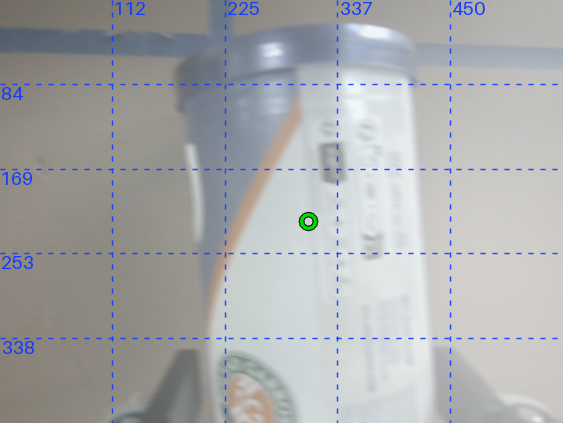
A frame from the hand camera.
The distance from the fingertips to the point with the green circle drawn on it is 8 centimeters.
